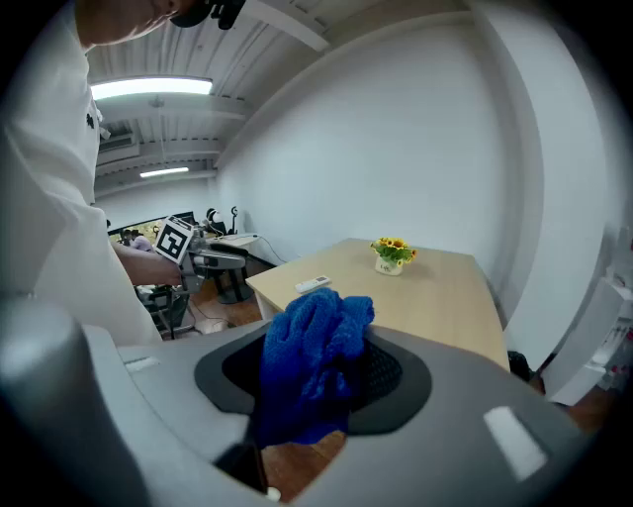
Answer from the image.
Of the two, pixel [211, 159] and pixel [287, 212], the farther is pixel [211, 159].
Pixel [226, 158] lies at roughly 2.77 m from the camera.
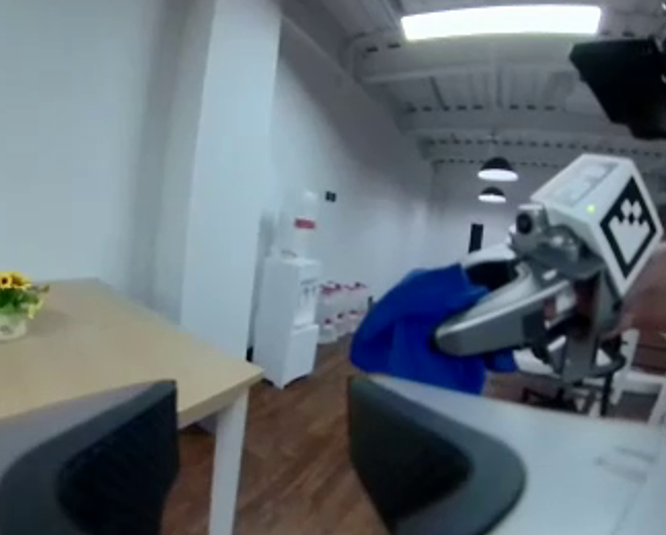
Of the two, pixel [165, 40] and pixel [405, 66], the farther is pixel [405, 66].
Pixel [449, 365] lies at roughly 0.22 m from the camera.
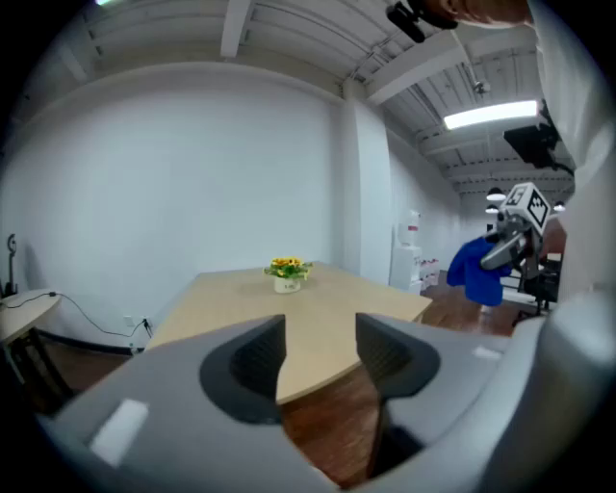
Of the two, pixel [421, 214] and pixel [245, 299], the farther is pixel [421, 214].
Pixel [358, 247] lies at roughly 1.27 m from the camera.
